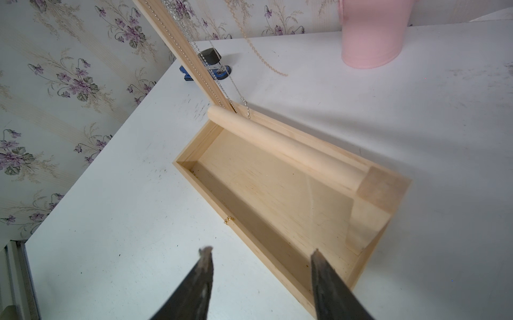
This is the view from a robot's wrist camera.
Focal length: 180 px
Operator: fingertips to the wooden dowel at (341, 176), forward component along the gripper's axis only (centimetres)?
Robot: 1.5
Operator: To get my fingers lined up with the wooden dowel at (341, 176), which way and how far do I move sideways (centimetres)? Count right as positive.
Robot: +4.1
